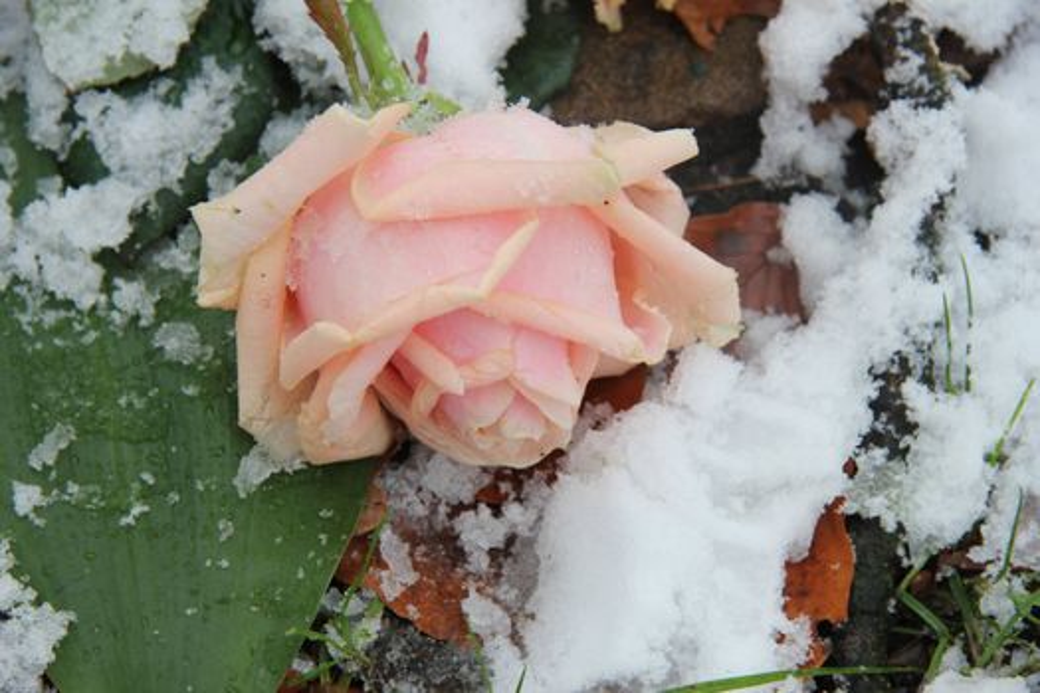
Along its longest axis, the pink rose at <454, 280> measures 7.6 cm.
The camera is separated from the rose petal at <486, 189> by 27.2 cm.
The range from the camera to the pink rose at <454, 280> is 27.1 cm.
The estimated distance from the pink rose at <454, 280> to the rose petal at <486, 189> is 1.3 cm.
